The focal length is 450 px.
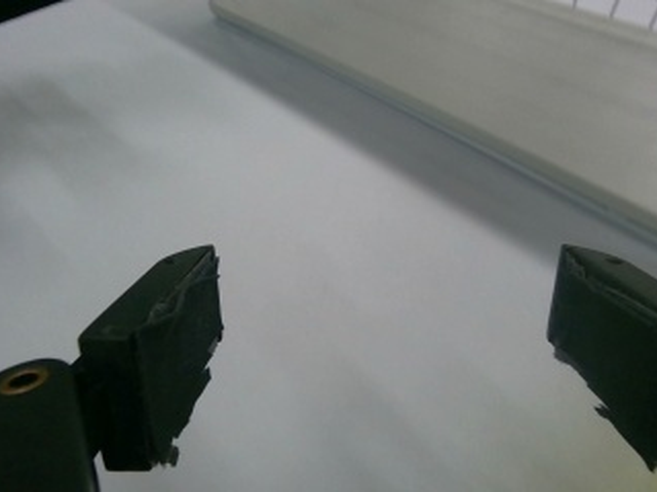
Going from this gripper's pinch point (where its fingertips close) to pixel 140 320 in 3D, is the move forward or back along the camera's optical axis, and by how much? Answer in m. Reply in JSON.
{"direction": "back", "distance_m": 0.043}

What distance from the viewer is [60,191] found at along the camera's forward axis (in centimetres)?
26.4

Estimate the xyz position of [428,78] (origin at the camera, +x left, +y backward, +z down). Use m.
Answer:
(-0.061, -0.268, -0.102)

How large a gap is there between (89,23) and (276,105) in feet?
0.74

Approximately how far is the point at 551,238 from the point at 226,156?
183 mm

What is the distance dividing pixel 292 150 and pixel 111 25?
0.24 meters

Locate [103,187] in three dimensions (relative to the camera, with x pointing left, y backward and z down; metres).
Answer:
(0.130, -0.263, -0.034)

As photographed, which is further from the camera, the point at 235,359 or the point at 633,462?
the point at 235,359

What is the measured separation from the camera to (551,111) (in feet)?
0.78

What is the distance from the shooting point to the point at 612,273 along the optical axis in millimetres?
79

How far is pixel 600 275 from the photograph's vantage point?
80mm

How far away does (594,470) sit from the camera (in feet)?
0.48

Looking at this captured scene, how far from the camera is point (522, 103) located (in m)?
0.24

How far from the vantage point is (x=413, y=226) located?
221mm

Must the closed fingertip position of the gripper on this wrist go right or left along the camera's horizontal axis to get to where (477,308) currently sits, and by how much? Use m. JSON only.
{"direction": "right", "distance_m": 0.051}

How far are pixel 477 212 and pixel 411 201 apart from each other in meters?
0.03

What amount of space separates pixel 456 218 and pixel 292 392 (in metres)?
0.11

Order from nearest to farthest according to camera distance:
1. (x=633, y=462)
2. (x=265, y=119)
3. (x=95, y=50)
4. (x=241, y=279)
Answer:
(x=633, y=462) → (x=241, y=279) → (x=265, y=119) → (x=95, y=50)

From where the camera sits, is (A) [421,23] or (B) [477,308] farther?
(A) [421,23]

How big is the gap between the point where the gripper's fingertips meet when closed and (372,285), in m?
0.09

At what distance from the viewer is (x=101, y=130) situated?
0.972 ft

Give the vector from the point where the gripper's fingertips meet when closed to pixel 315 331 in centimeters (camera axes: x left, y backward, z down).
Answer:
(1.9, -8.2, 3.0)

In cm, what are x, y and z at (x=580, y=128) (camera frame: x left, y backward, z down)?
(-13.2, -22.7, -6.2)

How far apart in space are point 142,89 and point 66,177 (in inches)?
3.50

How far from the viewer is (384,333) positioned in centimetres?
18.8

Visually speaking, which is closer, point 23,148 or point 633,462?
point 633,462

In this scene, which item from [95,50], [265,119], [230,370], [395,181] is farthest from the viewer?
[95,50]
